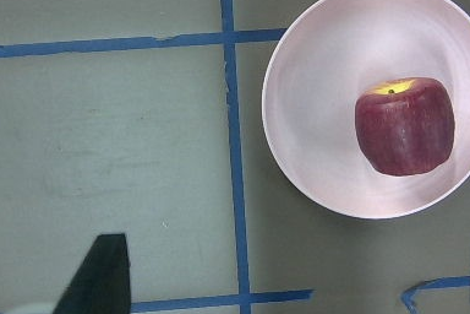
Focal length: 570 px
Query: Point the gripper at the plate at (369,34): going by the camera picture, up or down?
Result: Go up to aim at the plate.
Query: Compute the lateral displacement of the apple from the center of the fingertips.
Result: Probably 9.0 cm right.
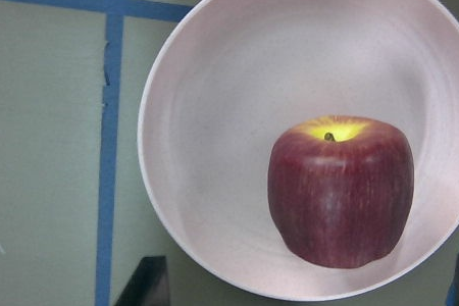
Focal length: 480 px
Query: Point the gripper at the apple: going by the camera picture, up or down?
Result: Go up to aim at the apple.
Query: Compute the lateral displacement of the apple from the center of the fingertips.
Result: Probably 1.7 cm right.
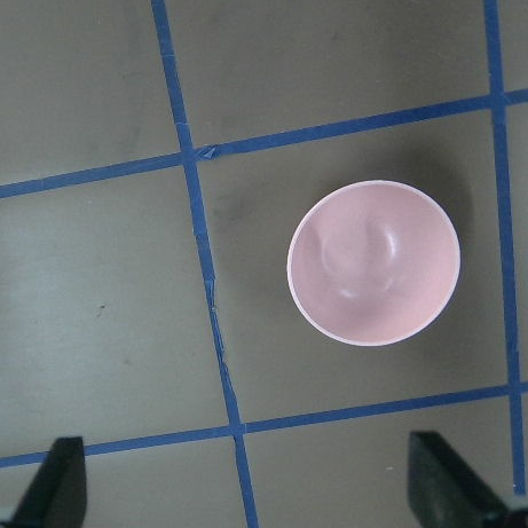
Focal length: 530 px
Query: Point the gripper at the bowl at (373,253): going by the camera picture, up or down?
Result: Go up to aim at the bowl at (373,253).
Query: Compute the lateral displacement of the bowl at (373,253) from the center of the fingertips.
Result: Probably 11.9 cm right.
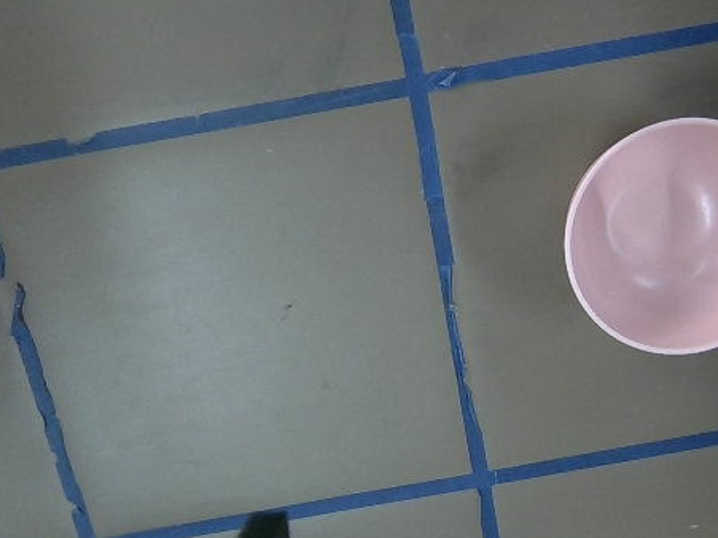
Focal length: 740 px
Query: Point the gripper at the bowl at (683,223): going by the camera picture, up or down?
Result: Go up to aim at the bowl at (683,223).
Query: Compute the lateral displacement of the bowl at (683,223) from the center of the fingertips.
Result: Probably 11.3 cm right.
